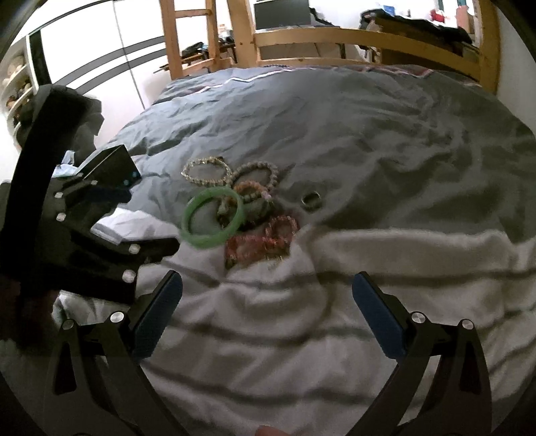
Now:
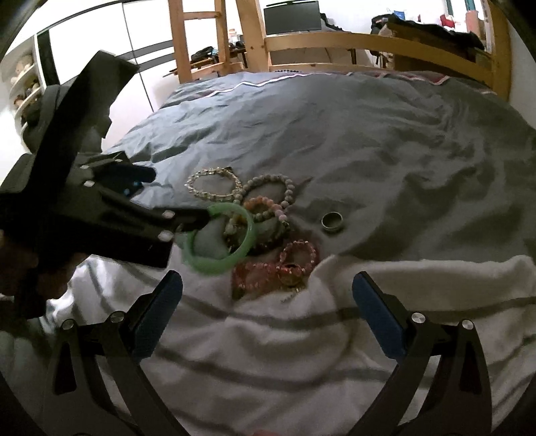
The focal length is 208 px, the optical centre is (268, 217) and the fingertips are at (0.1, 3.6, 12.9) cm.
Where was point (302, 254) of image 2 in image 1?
[285, 228]
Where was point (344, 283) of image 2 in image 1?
[322, 251]
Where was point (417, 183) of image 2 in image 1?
[390, 166]
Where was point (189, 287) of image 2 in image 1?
[187, 261]
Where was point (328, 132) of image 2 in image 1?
[311, 123]
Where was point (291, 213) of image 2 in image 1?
[276, 194]
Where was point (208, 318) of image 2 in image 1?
[204, 286]
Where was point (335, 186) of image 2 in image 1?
[315, 170]
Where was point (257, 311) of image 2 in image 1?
[247, 277]
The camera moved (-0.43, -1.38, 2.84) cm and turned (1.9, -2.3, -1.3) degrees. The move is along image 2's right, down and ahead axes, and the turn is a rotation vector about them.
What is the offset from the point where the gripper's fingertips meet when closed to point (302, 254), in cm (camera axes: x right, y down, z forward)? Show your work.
Match in image 1: (285, 228)
Lens distortion: small
Without the rotation = (285, 228) rotated by (-1.9, 2.3, 1.3) degrees = (293, 235)
Shift in y = 235 - 254 = -19 px
Pixels from centre = 235 - 217 = 18 px
Depth = (focal length * move down - pixels from centre * move ahead) / shift = (208 * (-1.38) - 18 * 2.84) / (-19) = (-287.04 - 51.12) / (-19) = -338.16 / (-19) = 17.8 cm
Right of the camera ~ 3.0 cm
Down from the camera ~ 3.3 cm
Offset = (right, down, depth) - fingertips = (3.0, 3.3, 17.8) - (0.1, 3.6, 12.9) = (2.9, -0.3, 4.9) cm
Between the fingers? no
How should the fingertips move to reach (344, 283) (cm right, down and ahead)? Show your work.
Match in image 1: (322, 251)
Lens distortion: too large to triangulate
Estimated depth ~ 13.3 cm
Right of the camera ~ 5.3 cm
Down from the camera ~ 4.7 cm
Offset = (right, down, depth) - fingertips = (5.3, 4.7, 13.3) - (0.1, 3.6, 12.9) = (5.2, 1.1, 0.4) cm
Between the fingers? no
